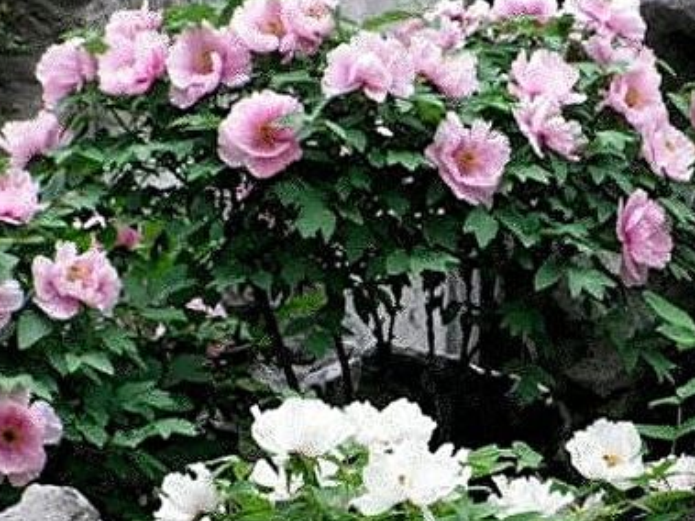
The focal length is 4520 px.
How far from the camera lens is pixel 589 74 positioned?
910 centimetres

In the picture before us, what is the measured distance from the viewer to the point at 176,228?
904 centimetres

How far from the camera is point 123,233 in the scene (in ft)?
30.9

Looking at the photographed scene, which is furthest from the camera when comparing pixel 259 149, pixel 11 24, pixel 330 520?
pixel 11 24

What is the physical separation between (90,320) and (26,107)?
13.0ft

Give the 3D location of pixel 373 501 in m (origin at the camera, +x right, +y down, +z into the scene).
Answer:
(0.04, 0.36, 6.73)

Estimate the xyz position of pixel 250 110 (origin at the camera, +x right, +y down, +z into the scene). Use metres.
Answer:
(-0.19, -0.29, 8.63)

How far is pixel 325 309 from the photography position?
9.10 metres

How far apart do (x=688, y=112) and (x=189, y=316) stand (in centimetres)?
114

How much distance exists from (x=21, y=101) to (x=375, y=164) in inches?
163

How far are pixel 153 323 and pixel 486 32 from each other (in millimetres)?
927

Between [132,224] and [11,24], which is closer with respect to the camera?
[132,224]

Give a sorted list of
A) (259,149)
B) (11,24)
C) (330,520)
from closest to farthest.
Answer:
1. (330,520)
2. (259,149)
3. (11,24)

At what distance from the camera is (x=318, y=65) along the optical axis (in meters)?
8.93

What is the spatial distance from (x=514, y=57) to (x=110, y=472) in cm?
122

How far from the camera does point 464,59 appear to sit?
8.92 meters

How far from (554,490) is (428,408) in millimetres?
2075

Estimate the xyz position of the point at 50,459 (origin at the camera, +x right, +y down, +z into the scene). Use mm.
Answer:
(-588, 394, 8962)

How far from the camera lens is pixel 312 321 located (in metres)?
9.10

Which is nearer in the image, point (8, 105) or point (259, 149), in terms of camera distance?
point (259, 149)

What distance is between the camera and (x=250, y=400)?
9.57m

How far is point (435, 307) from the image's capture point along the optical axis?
380 inches

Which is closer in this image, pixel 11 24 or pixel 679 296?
pixel 679 296
